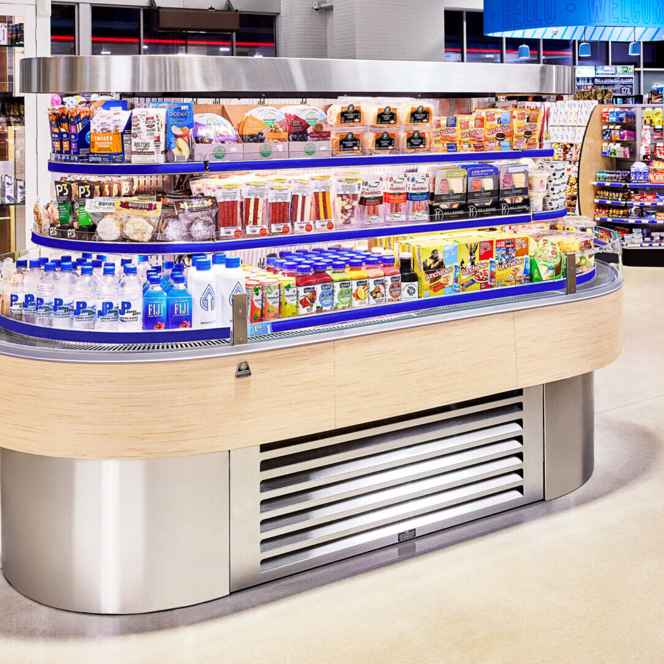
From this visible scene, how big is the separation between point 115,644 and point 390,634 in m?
0.93

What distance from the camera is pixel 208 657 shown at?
2.70 metres

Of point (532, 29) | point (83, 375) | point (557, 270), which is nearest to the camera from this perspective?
point (83, 375)

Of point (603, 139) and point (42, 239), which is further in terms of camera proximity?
point (603, 139)

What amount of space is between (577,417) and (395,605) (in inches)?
55.7

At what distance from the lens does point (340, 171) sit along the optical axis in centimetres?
349

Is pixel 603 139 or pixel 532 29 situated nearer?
pixel 532 29

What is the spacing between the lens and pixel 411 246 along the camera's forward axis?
351 cm

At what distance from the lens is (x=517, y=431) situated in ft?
12.2

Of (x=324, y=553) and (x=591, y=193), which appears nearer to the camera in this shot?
(x=324, y=553)

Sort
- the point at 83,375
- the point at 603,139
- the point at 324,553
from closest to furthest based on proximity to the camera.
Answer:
1. the point at 83,375
2. the point at 324,553
3. the point at 603,139

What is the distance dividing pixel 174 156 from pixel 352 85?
2.59 feet

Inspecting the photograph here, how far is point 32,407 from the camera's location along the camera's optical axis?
2.83 metres

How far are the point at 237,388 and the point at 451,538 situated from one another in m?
1.24

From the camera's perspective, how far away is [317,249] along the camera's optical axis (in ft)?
12.0

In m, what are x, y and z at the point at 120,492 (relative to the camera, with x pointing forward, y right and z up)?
(2.90, -0.74, -0.56)

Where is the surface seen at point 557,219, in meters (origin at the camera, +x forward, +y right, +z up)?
(4.16, 1.13, 0.57)

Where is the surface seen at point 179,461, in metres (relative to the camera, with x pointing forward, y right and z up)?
(2.92, -0.53, -0.45)

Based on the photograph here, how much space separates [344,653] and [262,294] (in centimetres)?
129

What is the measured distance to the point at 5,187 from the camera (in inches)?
223

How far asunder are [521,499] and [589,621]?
92cm

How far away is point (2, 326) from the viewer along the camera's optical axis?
312cm

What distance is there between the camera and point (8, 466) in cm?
313
